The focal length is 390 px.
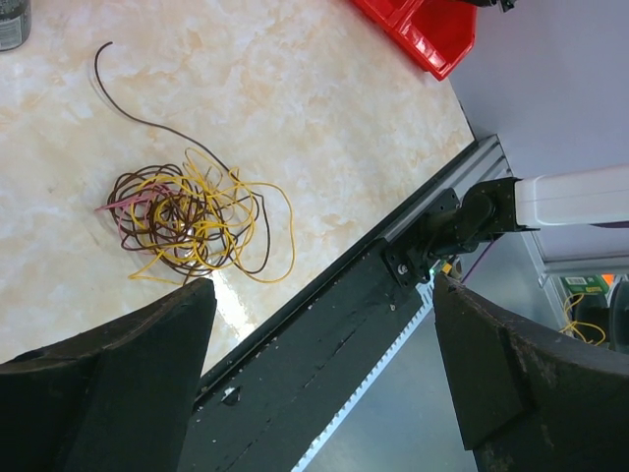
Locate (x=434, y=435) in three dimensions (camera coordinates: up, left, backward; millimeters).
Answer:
(-267, -155, -513)

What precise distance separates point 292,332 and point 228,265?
9.9 cm

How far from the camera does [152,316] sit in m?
0.101

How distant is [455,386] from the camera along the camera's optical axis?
0.121 metres

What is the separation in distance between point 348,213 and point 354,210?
0.012 metres

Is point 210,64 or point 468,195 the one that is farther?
point 468,195

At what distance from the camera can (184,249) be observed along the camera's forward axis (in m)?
0.326

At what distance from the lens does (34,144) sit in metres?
0.290

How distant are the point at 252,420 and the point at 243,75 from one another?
0.351 meters

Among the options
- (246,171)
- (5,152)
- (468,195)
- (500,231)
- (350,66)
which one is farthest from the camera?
(350,66)

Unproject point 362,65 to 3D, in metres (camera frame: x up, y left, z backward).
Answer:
(0.237, -0.059, -0.530)

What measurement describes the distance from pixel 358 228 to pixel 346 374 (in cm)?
17.4

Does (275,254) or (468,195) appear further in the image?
(468,195)

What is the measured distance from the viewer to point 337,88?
1.622 feet

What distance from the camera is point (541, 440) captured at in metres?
0.073

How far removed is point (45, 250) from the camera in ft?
0.936

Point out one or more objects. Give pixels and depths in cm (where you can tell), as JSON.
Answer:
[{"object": "black rail", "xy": [324, 324], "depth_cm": 43.0}, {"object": "dark drink can", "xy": [13, 25]}]

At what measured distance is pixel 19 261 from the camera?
0.902 ft
